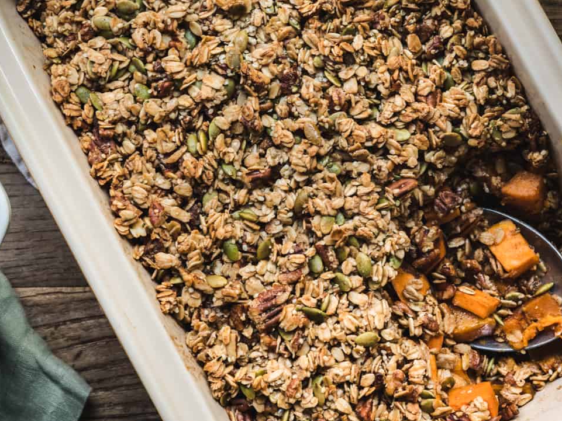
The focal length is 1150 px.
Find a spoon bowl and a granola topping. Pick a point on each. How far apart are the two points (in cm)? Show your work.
Spoon bowl: pixel (558, 289), depth ≈ 62.5 cm
Granola topping: pixel (311, 162), depth ≈ 58.7 cm
Gap in the image plane ≈ 15.0 cm
Depth gap = 62.5 − 58.7 = 3.8 cm
Total distance = √(gap in the image plane² + depth gap²) = √(15.0² + 3.8²) = 15.5 cm
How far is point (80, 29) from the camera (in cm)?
59.6
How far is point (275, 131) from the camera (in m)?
0.59
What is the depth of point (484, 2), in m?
0.60
